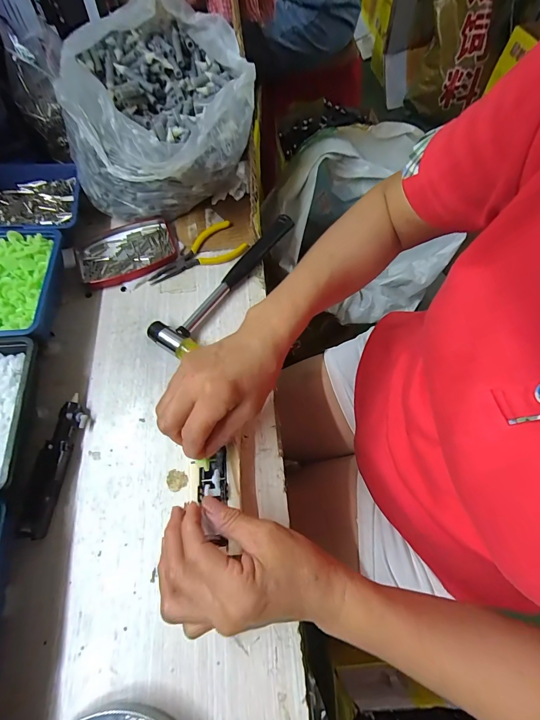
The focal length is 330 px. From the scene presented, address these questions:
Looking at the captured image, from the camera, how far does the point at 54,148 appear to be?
467mm

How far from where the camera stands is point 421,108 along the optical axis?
1528 mm

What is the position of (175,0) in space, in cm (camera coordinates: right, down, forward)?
(-10.7, -40.9, 37.6)

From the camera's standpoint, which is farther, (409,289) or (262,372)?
(409,289)

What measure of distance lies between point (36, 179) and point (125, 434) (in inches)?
15.13

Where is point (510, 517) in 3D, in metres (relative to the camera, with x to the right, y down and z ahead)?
(0.138, 0.090, 0.189)

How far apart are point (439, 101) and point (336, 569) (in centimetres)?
196.2

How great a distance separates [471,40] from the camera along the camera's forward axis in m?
1.306

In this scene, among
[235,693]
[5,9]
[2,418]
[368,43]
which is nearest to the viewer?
[235,693]

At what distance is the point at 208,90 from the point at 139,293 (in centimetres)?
26.8

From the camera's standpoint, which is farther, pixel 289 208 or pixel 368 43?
pixel 368 43

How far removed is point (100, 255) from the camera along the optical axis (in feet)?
1.429

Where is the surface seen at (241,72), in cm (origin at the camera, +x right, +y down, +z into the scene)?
(-3.1, -31.9, 36.7)

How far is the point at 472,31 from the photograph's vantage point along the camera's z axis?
129.1 centimetres

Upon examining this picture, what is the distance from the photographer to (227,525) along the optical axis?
0.226m

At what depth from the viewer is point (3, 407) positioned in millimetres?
308

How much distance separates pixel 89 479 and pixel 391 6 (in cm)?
204.0

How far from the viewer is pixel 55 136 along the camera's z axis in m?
0.453

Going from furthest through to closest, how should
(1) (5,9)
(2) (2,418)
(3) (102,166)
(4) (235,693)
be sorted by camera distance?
(1) (5,9), (3) (102,166), (2) (2,418), (4) (235,693)

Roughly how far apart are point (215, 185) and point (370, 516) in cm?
44.5

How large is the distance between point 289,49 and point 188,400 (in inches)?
43.80

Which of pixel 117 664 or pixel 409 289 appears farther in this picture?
pixel 409 289

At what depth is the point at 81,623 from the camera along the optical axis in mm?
265
